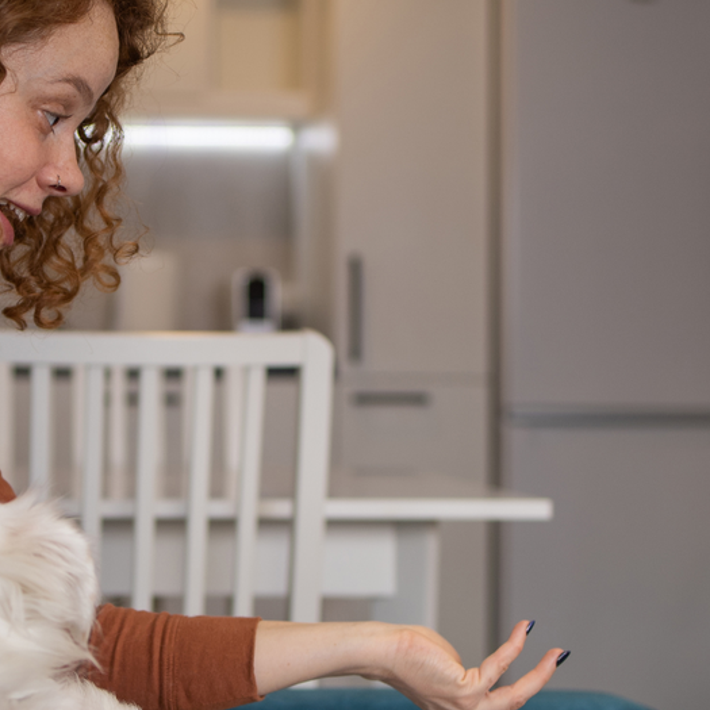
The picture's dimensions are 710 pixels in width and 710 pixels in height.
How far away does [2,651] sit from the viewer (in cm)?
82

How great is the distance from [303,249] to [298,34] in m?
0.60

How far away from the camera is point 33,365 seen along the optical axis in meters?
2.02

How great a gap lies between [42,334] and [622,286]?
193 centimetres

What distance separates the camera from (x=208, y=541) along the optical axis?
2.18 meters

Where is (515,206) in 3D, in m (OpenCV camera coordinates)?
(0.39, -0.36, 3.60)

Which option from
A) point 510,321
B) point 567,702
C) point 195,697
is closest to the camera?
point 195,697

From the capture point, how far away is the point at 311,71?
4.06 meters

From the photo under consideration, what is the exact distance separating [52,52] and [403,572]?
137 centimetres

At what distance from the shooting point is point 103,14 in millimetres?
1109

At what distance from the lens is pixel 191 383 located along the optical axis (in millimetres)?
2031

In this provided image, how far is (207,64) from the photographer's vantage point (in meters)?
3.89

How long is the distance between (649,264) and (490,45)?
0.68 metres

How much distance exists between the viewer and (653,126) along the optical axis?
363cm

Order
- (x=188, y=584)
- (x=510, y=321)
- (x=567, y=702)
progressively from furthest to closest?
(x=510, y=321)
(x=188, y=584)
(x=567, y=702)

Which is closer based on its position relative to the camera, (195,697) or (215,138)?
(195,697)

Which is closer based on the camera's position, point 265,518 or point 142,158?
point 265,518

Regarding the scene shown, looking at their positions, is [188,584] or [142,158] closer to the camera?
[188,584]

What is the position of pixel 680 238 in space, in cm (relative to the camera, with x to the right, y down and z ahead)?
(80, -28, 362)

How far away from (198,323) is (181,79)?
703 millimetres

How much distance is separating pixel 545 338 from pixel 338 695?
2.11 m

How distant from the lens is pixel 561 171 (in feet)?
11.8

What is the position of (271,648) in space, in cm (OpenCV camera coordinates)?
(-6, 22, 113)
